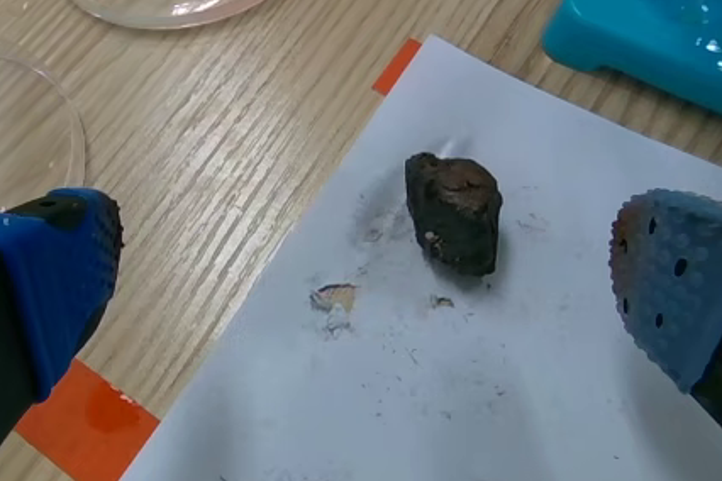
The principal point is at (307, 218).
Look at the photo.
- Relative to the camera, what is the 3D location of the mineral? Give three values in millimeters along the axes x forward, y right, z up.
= (133, 29, 2)
